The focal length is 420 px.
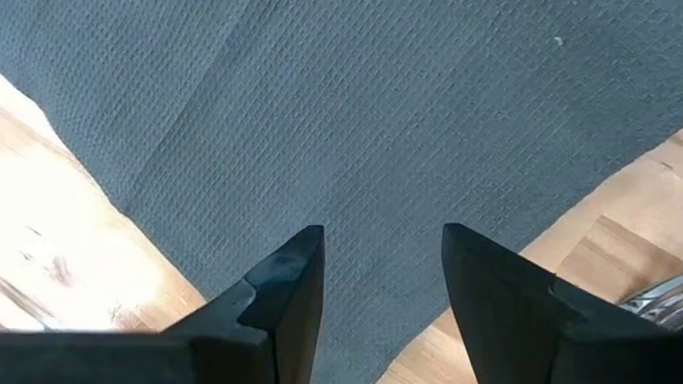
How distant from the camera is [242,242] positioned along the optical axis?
0.232m

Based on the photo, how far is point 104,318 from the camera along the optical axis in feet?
0.917

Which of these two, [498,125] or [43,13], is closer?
[498,125]

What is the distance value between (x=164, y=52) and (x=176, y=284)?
0.134 metres

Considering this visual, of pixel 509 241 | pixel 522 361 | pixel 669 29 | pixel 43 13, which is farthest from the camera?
pixel 43 13

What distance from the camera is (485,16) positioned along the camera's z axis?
0.170 metres

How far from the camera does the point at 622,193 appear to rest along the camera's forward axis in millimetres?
173

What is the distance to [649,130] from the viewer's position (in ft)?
0.532

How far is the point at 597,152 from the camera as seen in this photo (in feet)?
0.555

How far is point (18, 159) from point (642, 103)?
1.123 ft

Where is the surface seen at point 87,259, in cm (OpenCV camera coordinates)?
(-16.3, 4.3, 27.1)

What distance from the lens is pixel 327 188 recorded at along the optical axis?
0.686 feet

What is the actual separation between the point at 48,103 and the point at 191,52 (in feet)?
0.347

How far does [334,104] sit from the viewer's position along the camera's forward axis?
0.649 feet

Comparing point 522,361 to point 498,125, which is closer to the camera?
point 522,361

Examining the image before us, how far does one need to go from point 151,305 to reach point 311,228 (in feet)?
0.684

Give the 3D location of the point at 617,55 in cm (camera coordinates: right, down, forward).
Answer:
(10.6, -5.2, 15.7)

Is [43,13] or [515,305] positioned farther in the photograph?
[43,13]

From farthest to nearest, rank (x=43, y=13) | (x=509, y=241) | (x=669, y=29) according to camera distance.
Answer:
1. (x=43, y=13)
2. (x=509, y=241)
3. (x=669, y=29)

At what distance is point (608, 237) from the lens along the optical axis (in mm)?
178

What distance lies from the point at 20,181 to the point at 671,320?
1.203ft

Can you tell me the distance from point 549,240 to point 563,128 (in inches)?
1.97

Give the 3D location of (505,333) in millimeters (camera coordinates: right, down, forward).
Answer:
(29, 25, 75)
